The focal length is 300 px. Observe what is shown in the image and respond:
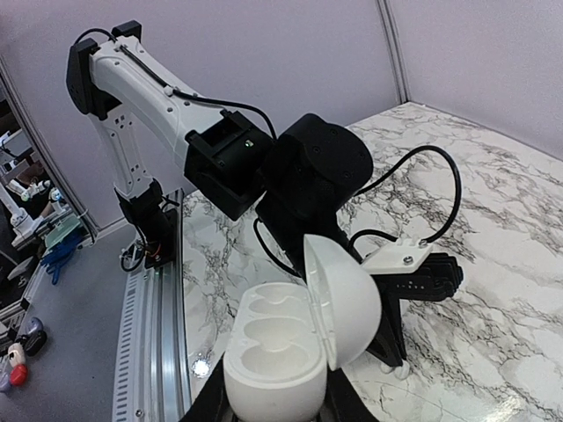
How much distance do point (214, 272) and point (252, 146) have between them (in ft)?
0.89

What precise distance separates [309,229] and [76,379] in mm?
450

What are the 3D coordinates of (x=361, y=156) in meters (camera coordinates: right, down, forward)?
(0.066, -0.039, 0.218)

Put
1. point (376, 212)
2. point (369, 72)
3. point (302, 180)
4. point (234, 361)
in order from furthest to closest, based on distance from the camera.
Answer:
point (369, 72) > point (376, 212) > point (302, 180) > point (234, 361)

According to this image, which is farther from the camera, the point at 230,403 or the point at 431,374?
the point at 431,374

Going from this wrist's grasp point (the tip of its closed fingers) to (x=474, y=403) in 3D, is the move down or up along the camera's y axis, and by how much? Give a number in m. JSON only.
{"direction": "down", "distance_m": 0.126}

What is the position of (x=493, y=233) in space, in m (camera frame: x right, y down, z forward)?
(0.302, 0.033, 0.340)

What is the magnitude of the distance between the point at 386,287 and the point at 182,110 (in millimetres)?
238

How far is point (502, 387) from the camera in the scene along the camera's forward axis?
0.635 feet

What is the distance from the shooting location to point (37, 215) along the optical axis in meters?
1.11

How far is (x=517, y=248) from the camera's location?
30.4 centimetres

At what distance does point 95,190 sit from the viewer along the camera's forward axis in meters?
0.74

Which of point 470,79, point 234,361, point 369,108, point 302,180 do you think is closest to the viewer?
point 234,361

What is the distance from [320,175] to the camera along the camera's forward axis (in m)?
0.20

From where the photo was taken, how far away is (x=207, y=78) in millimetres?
700

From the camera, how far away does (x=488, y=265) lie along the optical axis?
0.31 metres

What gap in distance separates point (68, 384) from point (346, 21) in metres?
1.04

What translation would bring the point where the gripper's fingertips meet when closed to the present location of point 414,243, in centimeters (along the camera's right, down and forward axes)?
(10.5, -2.6, 11.8)

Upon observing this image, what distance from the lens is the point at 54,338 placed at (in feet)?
1.52

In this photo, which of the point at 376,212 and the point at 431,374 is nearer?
the point at 431,374

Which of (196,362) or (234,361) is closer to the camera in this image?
(234,361)

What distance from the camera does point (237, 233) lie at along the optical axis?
55.0 cm

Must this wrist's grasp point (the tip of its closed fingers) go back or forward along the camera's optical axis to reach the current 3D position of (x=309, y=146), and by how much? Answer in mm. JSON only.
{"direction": "forward", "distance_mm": 113}

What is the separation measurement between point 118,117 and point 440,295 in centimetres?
43.8

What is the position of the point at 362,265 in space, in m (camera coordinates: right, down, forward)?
(0.070, 0.044, 0.231)

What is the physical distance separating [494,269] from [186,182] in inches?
28.89

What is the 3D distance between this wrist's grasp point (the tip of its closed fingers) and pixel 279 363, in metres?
0.04
